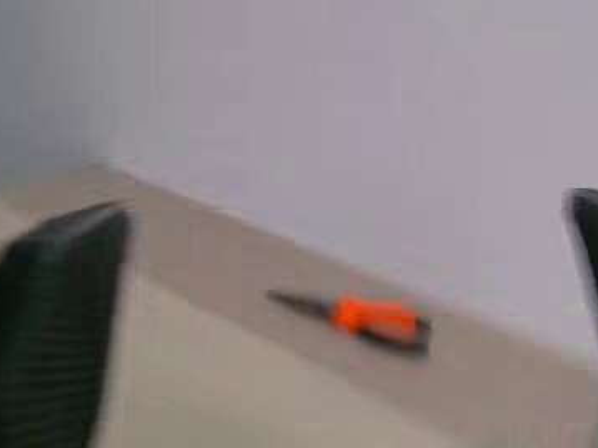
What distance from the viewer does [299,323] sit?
61.8 centimetres

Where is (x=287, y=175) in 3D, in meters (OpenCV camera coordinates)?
(-0.013, -0.056, 0.748)

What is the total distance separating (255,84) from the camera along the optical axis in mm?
740

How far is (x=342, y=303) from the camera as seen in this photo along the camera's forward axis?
2.037 ft

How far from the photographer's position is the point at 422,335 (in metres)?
0.609

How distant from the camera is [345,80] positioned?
681 millimetres

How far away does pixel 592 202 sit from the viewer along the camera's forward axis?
9.4 centimetres

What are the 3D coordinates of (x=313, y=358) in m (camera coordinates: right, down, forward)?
(0.013, 0.113, 0.561)

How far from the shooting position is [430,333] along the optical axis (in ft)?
2.042

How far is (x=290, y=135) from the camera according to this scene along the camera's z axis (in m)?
0.735

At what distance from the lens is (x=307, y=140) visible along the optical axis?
2.376 ft
